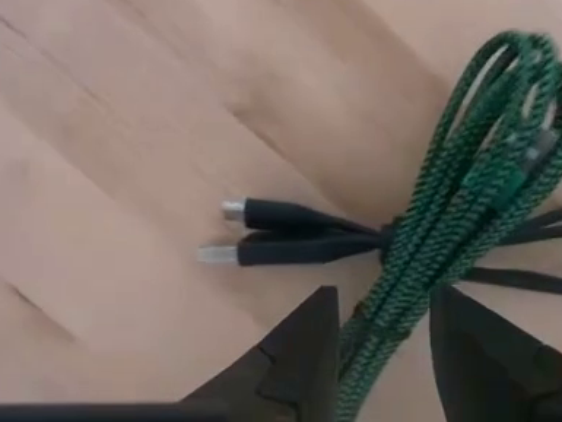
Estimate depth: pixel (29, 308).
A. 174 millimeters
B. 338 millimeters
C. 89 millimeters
A. 174 millimeters
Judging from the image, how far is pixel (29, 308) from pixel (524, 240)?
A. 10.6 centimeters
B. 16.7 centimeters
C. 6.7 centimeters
B. 16.7 centimeters
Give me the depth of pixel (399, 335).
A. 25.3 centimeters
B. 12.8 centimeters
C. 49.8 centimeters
B. 12.8 centimeters
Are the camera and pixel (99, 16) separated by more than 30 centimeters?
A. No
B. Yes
A. No
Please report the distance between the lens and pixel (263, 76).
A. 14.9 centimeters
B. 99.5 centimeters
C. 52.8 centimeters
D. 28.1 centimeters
A. 14.9 centimeters
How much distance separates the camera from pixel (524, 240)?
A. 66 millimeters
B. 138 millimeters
B. 138 millimeters
